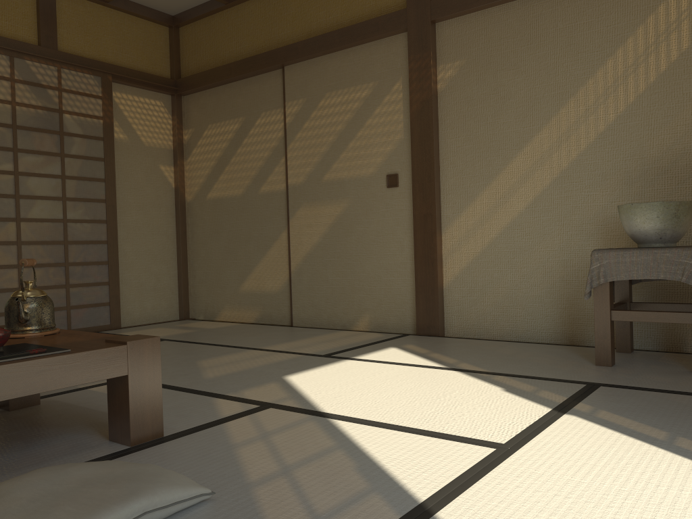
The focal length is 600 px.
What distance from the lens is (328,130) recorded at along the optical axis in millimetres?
4871

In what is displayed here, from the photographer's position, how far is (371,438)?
6.52ft

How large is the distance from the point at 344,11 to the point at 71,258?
119 inches

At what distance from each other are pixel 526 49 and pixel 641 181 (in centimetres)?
113

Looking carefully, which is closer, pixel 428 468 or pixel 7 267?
pixel 428 468

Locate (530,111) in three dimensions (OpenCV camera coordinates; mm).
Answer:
(1193, -953, 3869)

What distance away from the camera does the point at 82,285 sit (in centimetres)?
506

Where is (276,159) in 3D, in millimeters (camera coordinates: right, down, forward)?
(-608, -881, 5259)

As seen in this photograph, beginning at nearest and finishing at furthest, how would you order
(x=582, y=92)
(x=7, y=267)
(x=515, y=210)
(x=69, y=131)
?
(x=582, y=92) → (x=515, y=210) → (x=7, y=267) → (x=69, y=131)

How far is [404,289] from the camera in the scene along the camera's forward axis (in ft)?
14.7

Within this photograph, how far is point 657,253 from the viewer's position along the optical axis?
2.85 meters

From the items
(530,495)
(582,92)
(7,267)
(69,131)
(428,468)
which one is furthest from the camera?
(69,131)

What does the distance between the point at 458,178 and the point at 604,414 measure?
231cm

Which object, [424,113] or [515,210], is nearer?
[515,210]

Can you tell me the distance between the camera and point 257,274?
5.44 metres

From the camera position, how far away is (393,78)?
449cm

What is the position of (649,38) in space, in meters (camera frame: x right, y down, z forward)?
(1.74, -1.27, 3.44)

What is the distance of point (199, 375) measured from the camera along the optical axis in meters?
3.13

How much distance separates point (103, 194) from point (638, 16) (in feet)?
14.1

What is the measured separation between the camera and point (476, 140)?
161 inches

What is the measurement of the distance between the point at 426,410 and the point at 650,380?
1119 millimetres

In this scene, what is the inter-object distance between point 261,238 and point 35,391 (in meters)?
3.71

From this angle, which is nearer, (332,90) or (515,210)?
(515,210)
